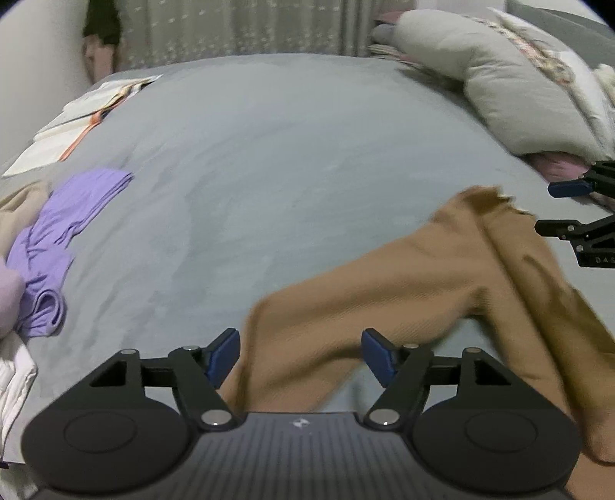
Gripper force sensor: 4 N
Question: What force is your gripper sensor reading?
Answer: 4 N

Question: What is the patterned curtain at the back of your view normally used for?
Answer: Covering a window or opening

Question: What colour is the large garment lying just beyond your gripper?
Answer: The garment is brown.

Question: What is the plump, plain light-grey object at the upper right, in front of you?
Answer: A pillow

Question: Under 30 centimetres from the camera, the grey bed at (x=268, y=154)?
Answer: no

